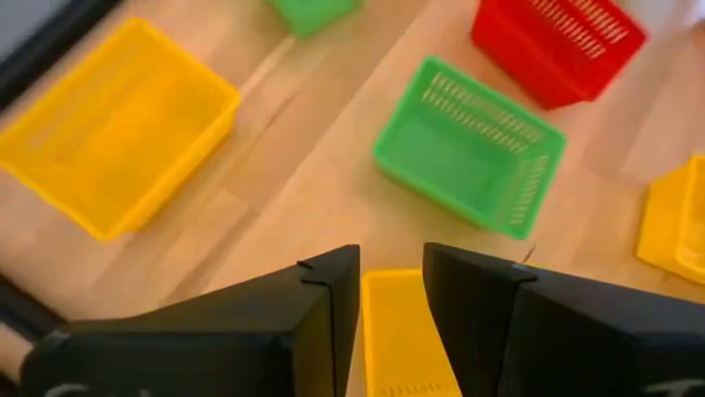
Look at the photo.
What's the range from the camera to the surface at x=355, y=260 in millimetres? 90
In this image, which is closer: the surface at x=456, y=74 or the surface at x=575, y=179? surface at x=456, y=74
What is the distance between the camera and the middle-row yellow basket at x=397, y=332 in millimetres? 325
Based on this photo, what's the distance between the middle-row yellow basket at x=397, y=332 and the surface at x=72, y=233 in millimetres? 294
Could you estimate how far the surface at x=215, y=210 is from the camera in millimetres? 320
